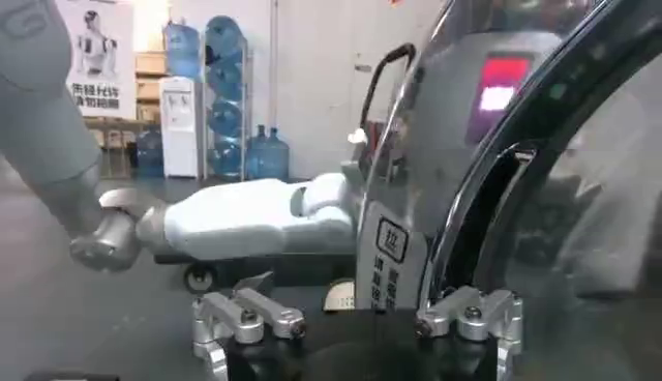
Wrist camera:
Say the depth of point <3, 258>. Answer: It's roughly 110.1 centimeters from the lens.
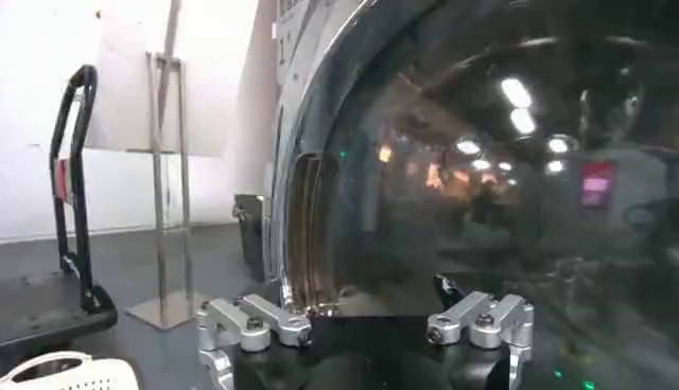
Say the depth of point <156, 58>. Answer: It's roughly 130.7 centimeters from the lens.
